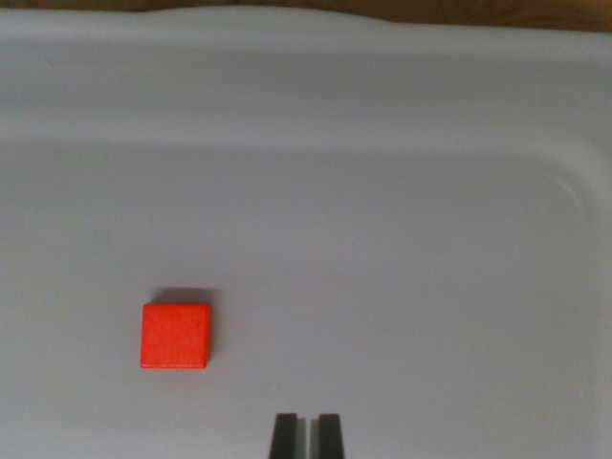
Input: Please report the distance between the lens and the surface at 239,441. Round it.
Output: 17 inches
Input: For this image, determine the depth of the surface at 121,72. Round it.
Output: 17 inches
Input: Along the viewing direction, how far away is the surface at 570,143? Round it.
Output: 17 inches
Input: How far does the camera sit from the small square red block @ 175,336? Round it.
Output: 16 inches
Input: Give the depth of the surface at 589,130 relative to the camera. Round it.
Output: 17 inches
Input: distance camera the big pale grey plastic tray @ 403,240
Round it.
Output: 17 inches
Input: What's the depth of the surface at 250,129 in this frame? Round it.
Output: 17 inches
